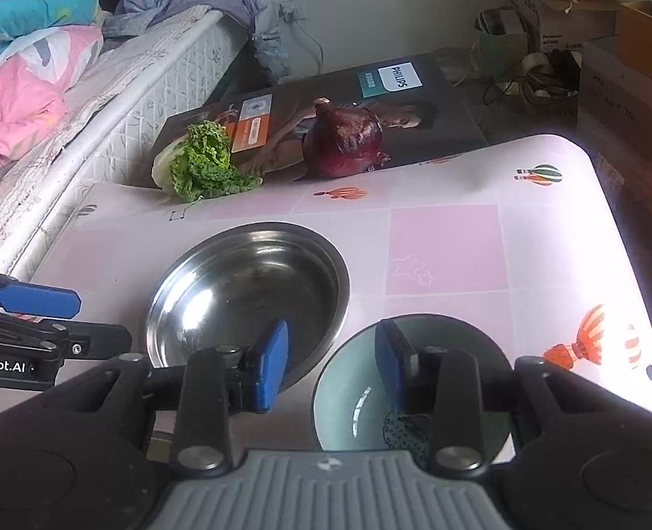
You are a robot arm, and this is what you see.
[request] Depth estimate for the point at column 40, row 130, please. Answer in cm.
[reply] 72.3
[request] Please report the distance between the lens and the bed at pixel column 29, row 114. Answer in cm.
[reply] 72.1
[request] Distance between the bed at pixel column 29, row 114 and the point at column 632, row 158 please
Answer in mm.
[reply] 1254
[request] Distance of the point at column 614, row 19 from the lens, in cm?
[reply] 102.7
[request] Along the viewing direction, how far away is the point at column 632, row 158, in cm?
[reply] 72.9
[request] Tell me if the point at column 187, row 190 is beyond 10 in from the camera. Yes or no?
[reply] Yes.
